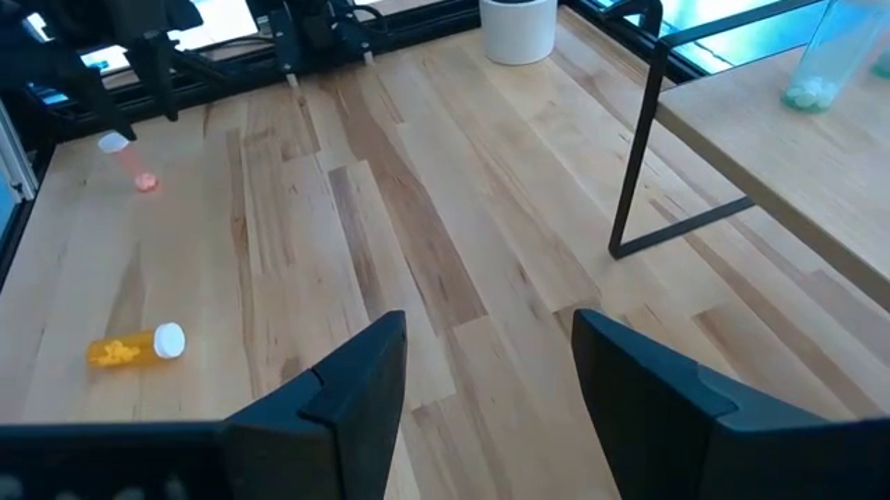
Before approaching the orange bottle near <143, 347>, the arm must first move 25.0 centimeters to the left and 13.5 centimeters down.
